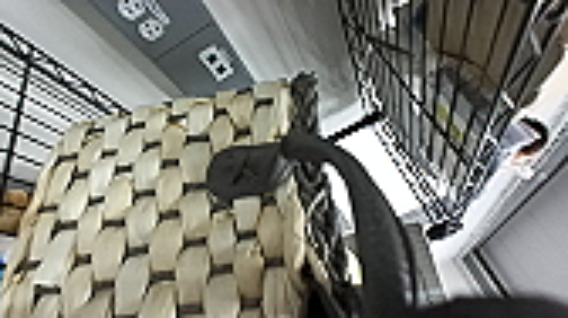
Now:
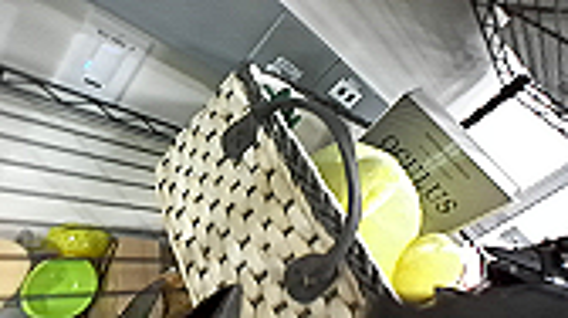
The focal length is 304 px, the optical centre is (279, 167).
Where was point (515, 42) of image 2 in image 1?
[374, 73]
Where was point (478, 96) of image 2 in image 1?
[348, 119]
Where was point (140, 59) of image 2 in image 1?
out of view
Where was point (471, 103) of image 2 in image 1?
[343, 123]
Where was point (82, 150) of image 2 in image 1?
out of view
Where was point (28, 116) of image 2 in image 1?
out of view
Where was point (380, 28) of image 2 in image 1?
[264, 14]
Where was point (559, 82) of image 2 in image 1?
[396, 116]
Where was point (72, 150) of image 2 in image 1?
out of view
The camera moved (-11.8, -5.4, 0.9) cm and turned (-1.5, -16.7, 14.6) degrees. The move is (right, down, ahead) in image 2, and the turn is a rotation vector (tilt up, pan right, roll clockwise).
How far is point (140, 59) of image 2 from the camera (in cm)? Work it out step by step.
In image 1: out of view, so can't triangulate
Estimated depth ≈ 42.1 cm
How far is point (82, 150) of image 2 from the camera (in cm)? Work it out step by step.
In image 1: out of view, so can't triangulate
Estimated depth ≈ 50.4 cm
